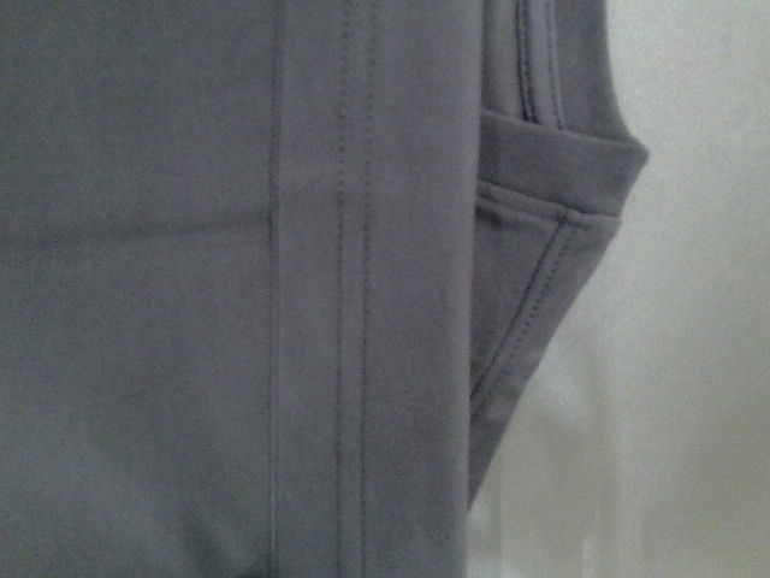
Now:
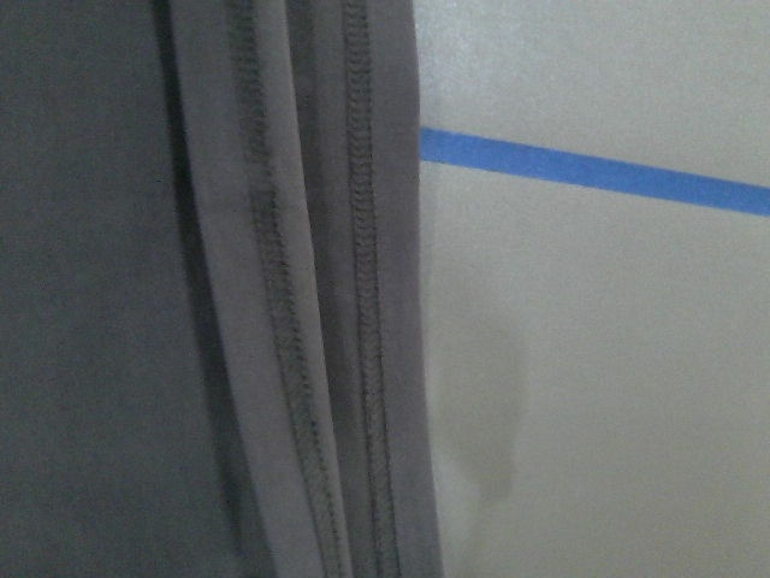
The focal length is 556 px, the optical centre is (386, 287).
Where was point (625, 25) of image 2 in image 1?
out of view
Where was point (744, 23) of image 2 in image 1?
out of view
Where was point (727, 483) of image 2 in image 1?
out of view
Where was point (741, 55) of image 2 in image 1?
out of view
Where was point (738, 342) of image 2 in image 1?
out of view
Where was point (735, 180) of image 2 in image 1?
out of view
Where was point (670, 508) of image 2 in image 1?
out of view
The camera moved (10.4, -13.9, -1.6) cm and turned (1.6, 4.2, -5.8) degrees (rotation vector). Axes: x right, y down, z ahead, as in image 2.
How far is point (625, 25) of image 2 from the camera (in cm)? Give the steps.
In image 1: out of view, so can't triangulate
Depth by eye ≈ 18.2 cm
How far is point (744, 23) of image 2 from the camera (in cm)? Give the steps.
In image 1: out of view, so can't triangulate
Depth by eye ≈ 19.2 cm
